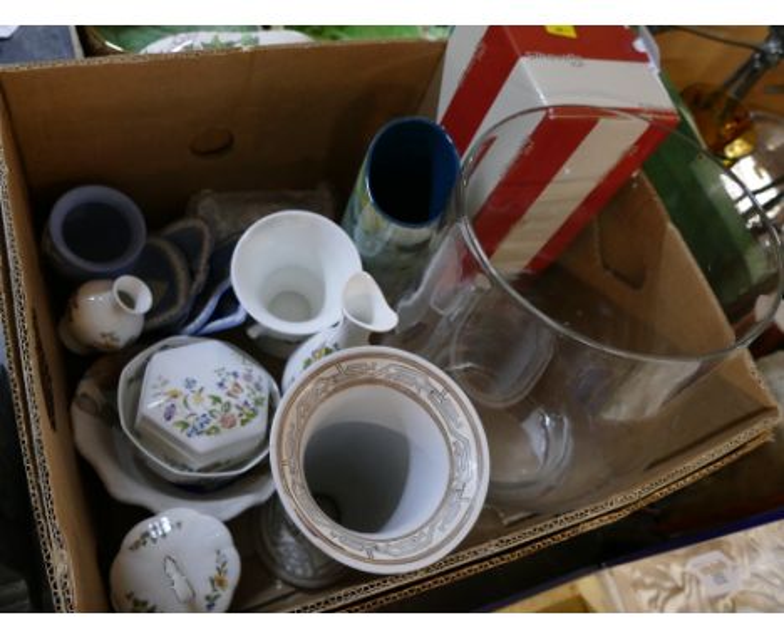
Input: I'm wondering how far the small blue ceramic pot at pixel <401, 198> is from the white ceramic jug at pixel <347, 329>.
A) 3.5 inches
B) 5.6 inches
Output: B
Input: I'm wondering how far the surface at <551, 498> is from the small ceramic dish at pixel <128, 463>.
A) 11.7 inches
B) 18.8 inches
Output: A
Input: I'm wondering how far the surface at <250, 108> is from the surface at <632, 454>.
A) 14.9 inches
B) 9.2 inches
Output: A
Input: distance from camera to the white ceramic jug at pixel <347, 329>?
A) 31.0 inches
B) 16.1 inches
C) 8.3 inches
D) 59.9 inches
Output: A
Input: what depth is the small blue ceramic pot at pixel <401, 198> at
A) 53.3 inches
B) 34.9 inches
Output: B
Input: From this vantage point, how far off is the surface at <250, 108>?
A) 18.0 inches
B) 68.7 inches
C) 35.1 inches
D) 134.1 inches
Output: C
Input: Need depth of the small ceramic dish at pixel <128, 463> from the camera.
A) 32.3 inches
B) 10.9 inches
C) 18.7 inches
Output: A
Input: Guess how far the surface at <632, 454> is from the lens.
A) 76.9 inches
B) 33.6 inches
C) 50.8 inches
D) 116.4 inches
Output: B
